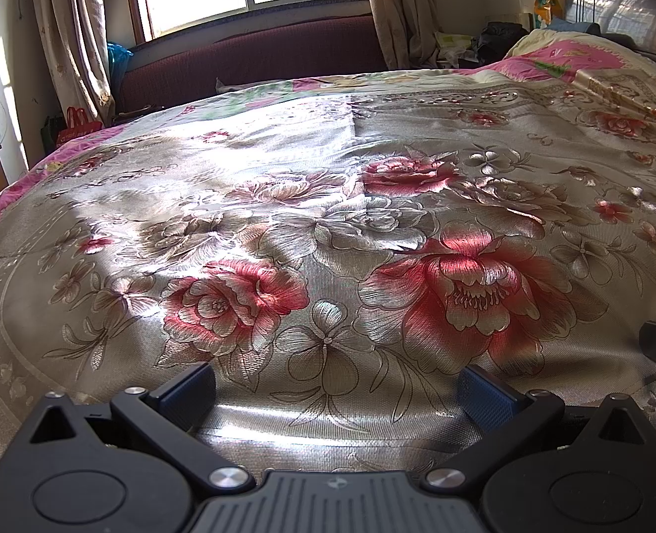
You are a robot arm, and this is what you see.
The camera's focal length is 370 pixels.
Query: Which of point (460, 160) and point (134, 29) is the camera farther from? Answer in a sentence.
Result: Looking at point (460, 160) and point (134, 29), the one further back is point (134, 29).
Query: Identify whichever of point (324, 130) and point (312, 164) lies farther from the camera. Answer in a sentence.
Result: In this photo, of point (324, 130) and point (312, 164), the more distant one is point (324, 130).
Query: depth from camera for point (535, 210)
Answer in a sentence.
Result: From the look of it, point (535, 210) is 22 centimetres from the camera.
Query: Point (313, 190) vs point (157, 66): is the first one nearer the camera?
Result: yes
